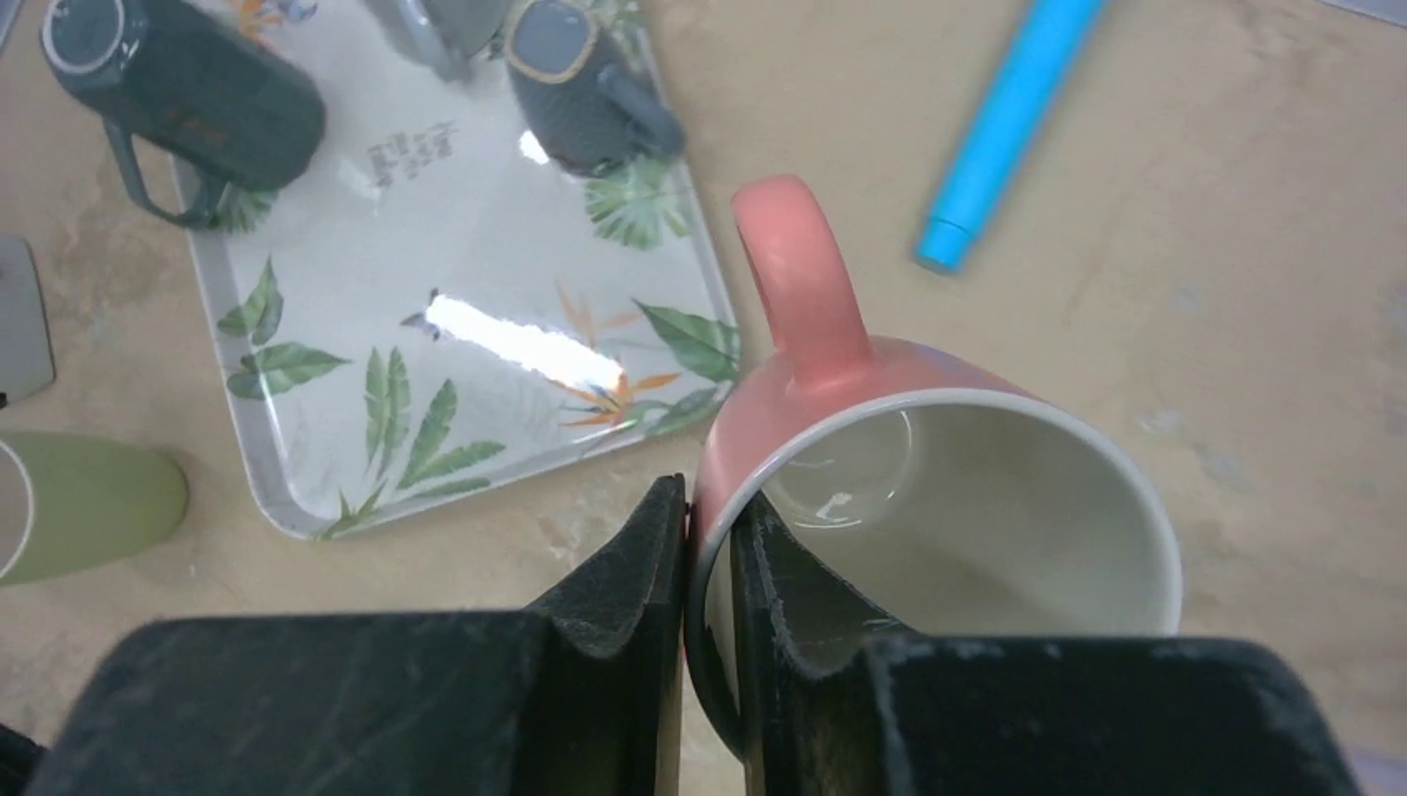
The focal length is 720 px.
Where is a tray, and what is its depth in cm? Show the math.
Pixel: (472, 314)
Endpoints: (201, 287), (667, 162)
Size in the image = √((667 - 201)² + (287 - 162)²) = 482 px
True size ≈ 29.9 cm
Depth = focal length × true size / size in the image = 720 × 29.9 / 482 = 44.7 cm
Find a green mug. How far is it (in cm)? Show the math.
Pixel: (90, 490)
Endpoints: (93, 438), (93, 566)
Size in the image = 566 - 438 = 128 px
True size ≈ 7.1 cm
Depth = focal length × true size / size in the image = 720 × 7.1 / 128 = 39.9 cm
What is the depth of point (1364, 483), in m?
0.371
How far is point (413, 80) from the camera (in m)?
0.442
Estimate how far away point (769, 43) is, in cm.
42.5
